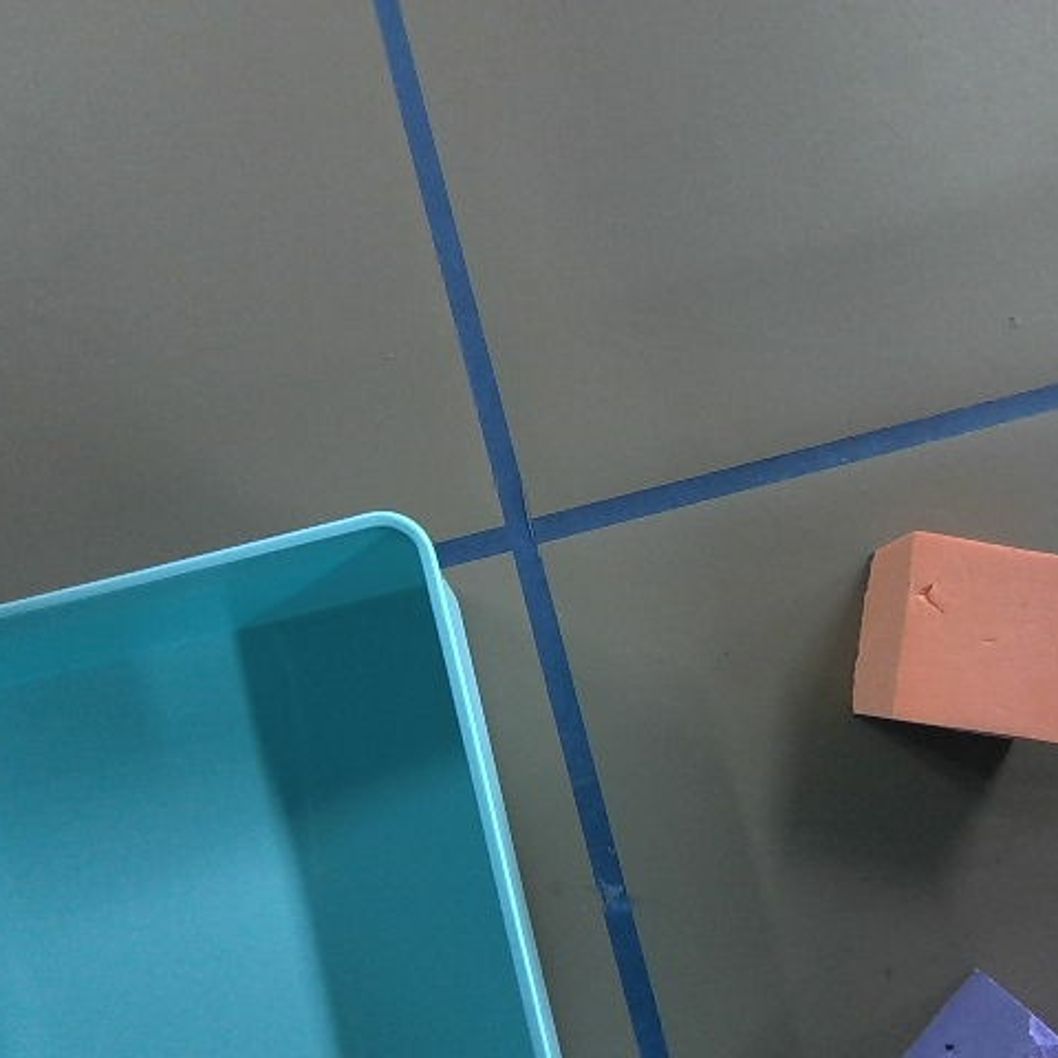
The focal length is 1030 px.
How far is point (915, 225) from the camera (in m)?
0.407
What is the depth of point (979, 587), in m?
0.331
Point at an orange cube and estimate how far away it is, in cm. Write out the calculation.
Pixel: (979, 629)
Opposite edges: (967, 730), (993, 545)
Size in the image = sqrt((993 - 967)^2 + (730 - 545)^2) = 187 px
Real size: about 6.0 cm
Depth = focal length * real size / size in the image = 1030 * 6.0 / 187 = 33.0 cm
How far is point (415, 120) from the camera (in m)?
0.403
